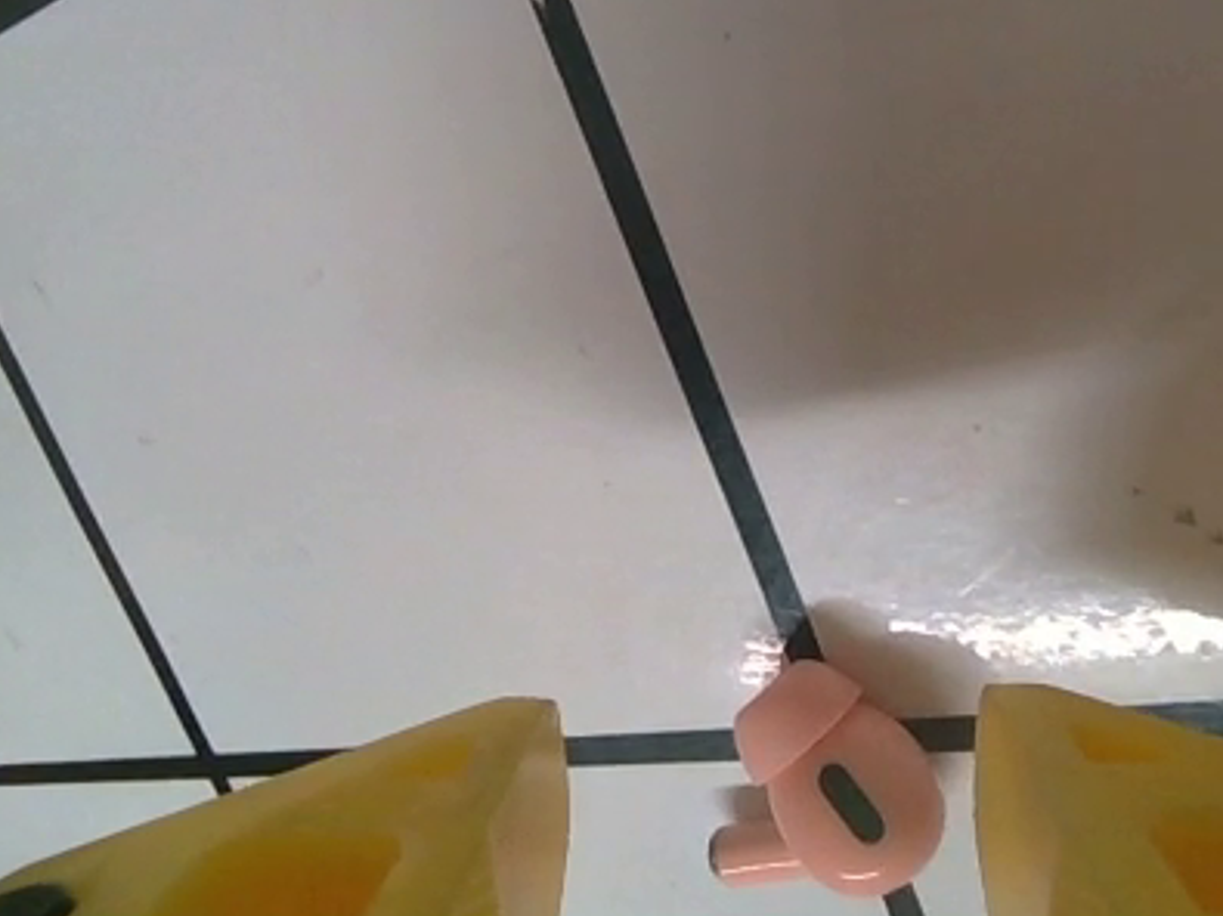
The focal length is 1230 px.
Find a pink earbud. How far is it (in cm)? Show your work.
Location: (853, 790)
Edge pixels: (745, 767), (943, 806)
Size in the image = sqrt((943 - 745)^2 + (806 - 767)^2) = 202 px
Actual size ≈ 1.9 cm
Depth = focal length * actual size / size in the image = 1230 * 1.9 / 202 = 11.6 cm
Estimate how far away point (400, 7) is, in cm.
11.5
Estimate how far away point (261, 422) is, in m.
0.143
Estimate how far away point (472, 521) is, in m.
0.134
